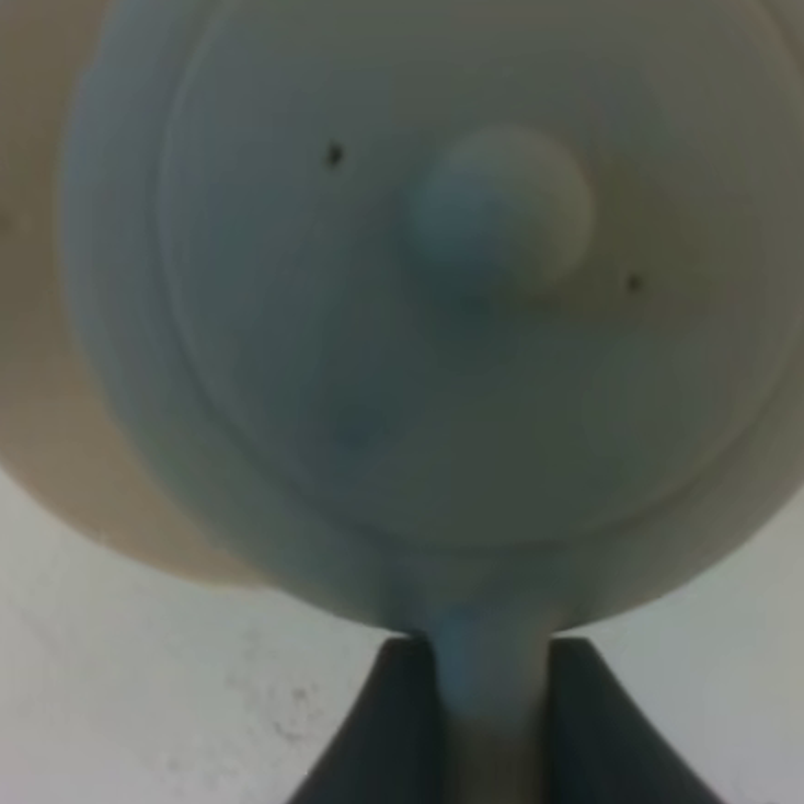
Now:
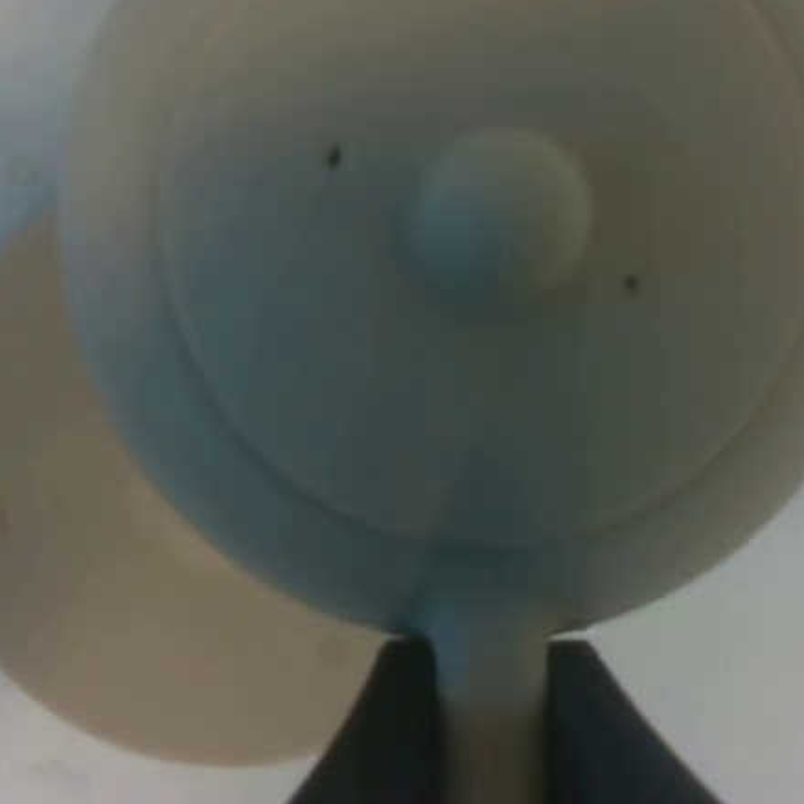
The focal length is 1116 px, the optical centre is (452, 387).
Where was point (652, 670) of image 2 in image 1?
[621, 617]
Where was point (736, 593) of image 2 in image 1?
[735, 569]
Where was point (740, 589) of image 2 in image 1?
[741, 566]
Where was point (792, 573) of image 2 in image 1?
[797, 567]
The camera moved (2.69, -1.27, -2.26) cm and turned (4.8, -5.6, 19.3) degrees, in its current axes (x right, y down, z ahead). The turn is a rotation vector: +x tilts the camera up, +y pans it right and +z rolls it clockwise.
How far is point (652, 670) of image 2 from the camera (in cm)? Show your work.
In image 1: (621, 617)
Lens distortion: small
Without the rotation = (621, 617) rotated by (-4.8, 5.6, -19.3) degrees = (823, 630)
Shift in x = 823 - 652 = 171 px
Pixels from centre = 823 - 452 = 371 px
Depth = (focal length × move right - pixels from centre × move ahead) / shift = (1116 × 2.69 - 371 × (-2.26)) / 171 = (3002.04 - (-838.46)) / 171 = 3840.5 / 171 = 22.5 cm
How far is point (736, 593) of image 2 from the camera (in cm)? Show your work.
In image 1: (735, 569)
Lens distortion: small
Without the rotation = (735, 569) rotated by (-4.8, 5.6, -19.3) degrees = (920, 544)
Shift in x = 920 - 736 = 184 px
Pixels from centre = 920 - 452 = 468 px
Depth = (focal length × move right - pixels from centre × move ahead) / shift = (1116 × 2.69 - 468 × (-2.26)) / 184 = (3002.04 - (-1057.68)) / 184 = 4059.72 / 184 = 22.1 cm
